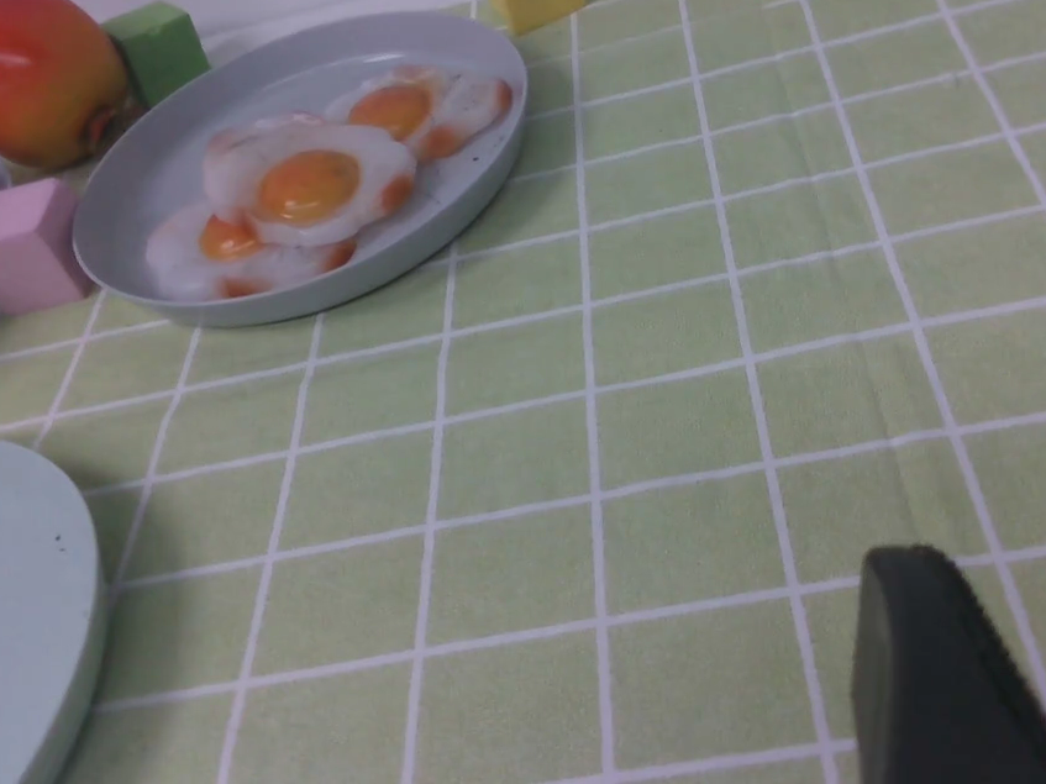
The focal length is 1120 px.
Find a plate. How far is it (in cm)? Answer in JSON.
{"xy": [316, 63], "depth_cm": 51.2}
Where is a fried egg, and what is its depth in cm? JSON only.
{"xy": [432, 106], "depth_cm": 46.0}
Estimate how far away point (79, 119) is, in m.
0.493
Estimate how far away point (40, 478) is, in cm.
34.7
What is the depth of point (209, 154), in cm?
44.2
